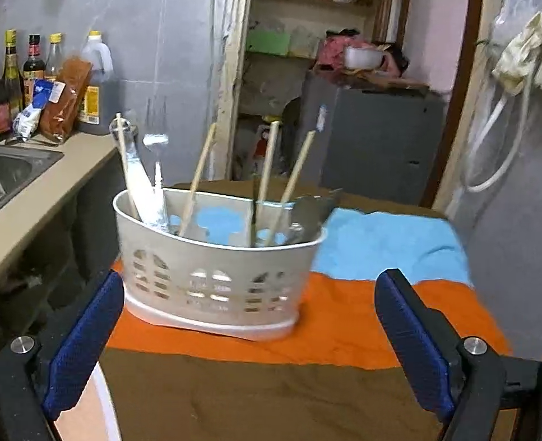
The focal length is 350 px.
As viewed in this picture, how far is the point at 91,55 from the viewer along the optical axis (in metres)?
0.66

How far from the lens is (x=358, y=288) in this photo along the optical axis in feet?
1.44

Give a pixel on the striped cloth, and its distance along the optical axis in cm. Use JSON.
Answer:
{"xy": [299, 407], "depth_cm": 27.6}

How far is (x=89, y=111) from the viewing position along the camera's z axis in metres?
0.71

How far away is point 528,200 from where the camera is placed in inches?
29.65

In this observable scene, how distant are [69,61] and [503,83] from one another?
111.4cm

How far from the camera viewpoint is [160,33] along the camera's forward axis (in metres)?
0.71

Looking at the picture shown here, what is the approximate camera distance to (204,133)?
0.85 metres

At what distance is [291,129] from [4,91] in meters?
1.41

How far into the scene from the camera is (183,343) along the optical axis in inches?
12.56

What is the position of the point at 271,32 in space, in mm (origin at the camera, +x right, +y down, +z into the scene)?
(13, -1049, 1730)

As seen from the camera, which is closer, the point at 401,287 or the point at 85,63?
the point at 401,287

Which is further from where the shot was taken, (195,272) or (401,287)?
(195,272)

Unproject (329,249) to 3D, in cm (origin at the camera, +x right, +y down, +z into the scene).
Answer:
(8.5, 4.4, 49.8)

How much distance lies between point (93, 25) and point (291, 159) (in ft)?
4.06

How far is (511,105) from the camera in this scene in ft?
2.62

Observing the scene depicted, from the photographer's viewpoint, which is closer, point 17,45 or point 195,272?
point 195,272

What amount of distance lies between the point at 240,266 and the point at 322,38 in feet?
6.38
